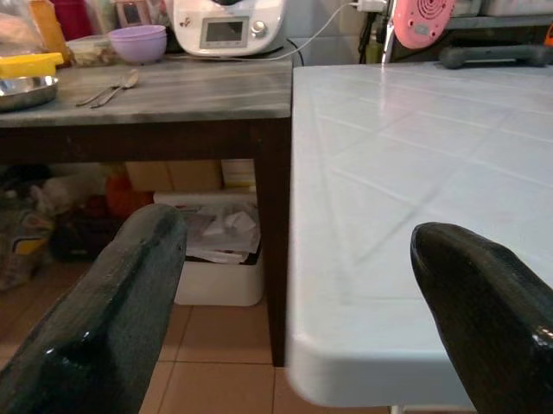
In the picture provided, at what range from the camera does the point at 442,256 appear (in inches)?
3.41

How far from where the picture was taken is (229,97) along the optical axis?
1.925 ft

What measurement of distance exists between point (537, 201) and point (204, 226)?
854 mm

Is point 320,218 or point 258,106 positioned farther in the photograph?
point 258,106

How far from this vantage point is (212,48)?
0.86 metres

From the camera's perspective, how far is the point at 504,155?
353mm

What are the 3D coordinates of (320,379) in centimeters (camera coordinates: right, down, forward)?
(1.9, 8.7, 17.4)

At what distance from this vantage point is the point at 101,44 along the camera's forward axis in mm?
885

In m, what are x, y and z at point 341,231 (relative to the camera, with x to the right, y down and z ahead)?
(0.042, 0.020, 0.252)

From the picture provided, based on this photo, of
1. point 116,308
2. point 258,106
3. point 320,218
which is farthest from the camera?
point 258,106

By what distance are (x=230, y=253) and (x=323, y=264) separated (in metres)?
0.75

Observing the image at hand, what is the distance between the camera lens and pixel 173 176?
1.12m

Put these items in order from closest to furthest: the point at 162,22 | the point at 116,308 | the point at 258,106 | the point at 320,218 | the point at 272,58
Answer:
the point at 116,308, the point at 320,218, the point at 258,106, the point at 272,58, the point at 162,22

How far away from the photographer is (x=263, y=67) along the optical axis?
77.6 cm

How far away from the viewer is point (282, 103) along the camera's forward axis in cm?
53.7

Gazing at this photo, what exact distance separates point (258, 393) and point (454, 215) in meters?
0.80

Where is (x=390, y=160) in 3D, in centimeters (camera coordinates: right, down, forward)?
(10.7, -4.3, 35.0)

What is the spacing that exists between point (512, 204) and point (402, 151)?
0.404ft

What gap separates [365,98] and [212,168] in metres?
0.65

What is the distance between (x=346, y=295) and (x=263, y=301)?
0.95m

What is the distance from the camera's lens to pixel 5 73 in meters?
0.68

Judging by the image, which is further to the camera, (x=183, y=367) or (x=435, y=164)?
(x=183, y=367)

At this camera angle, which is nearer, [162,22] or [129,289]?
[129,289]
